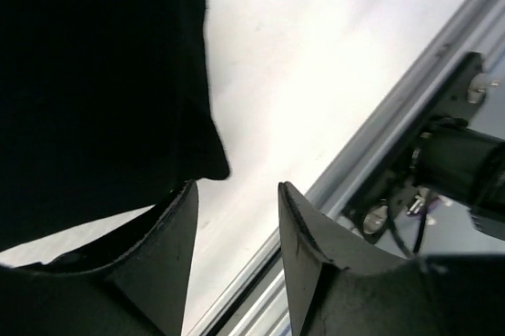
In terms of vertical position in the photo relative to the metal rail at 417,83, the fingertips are further down.
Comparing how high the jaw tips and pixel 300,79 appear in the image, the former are lower.
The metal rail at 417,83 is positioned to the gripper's right.
